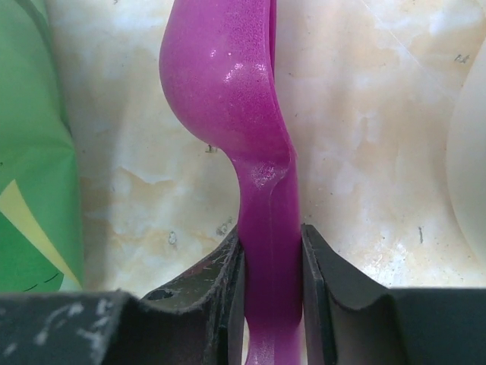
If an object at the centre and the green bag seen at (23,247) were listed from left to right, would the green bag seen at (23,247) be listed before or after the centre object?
before
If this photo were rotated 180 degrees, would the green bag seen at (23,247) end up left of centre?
no
